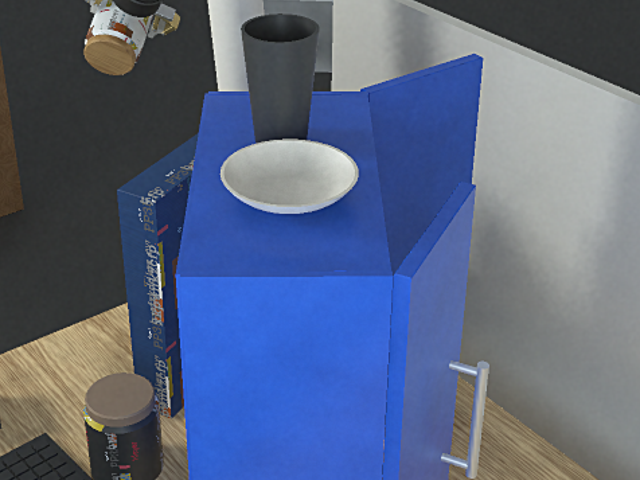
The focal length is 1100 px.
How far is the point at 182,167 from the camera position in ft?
4.139

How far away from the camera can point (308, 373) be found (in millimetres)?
871

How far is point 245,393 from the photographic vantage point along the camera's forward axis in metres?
0.881

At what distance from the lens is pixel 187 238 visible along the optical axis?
863mm

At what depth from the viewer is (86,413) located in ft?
4.040

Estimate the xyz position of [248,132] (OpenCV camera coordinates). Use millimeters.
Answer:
(-67, -100, 1016)

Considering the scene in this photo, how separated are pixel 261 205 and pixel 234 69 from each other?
0.552 m

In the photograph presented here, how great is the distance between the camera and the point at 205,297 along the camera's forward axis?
2.722 ft

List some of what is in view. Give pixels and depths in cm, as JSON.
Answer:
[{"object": "cup", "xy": [280, 74], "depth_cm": 93.6}, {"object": "bowl", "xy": [289, 175], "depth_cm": 94.1}, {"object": "jar", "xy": [123, 432], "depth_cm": 121.1}]

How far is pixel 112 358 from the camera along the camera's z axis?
1.465m

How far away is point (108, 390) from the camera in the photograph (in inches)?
48.78

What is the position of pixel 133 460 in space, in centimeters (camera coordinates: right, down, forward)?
(-20.8, 24.5, 123.6)
